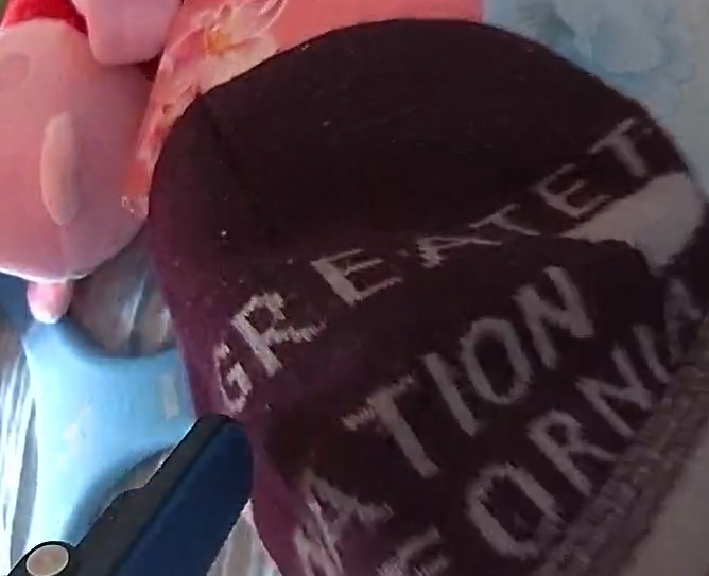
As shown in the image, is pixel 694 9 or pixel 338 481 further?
pixel 694 9

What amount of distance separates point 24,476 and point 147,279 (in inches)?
4.32

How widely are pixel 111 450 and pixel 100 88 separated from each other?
12.0 centimetres

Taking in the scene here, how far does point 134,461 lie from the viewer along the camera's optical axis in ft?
0.685

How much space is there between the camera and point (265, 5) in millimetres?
179

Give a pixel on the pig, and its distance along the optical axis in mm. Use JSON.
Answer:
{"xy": [16, 153], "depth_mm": 188}

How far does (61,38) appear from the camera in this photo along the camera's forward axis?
0.194 meters

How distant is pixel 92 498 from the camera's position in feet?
0.703

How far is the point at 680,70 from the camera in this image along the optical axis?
6.57 inches

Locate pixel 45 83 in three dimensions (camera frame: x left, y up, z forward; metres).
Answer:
(0.105, 0.062, 0.190)

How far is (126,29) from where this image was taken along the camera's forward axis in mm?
196

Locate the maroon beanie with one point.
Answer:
(494, 354)

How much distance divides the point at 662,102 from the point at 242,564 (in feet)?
0.635

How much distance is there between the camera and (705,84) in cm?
16.2

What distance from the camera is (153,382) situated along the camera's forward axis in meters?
0.213

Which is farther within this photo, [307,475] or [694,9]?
[694,9]

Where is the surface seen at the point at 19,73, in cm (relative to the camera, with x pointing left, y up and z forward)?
(11.6, 6.5, 18.9)
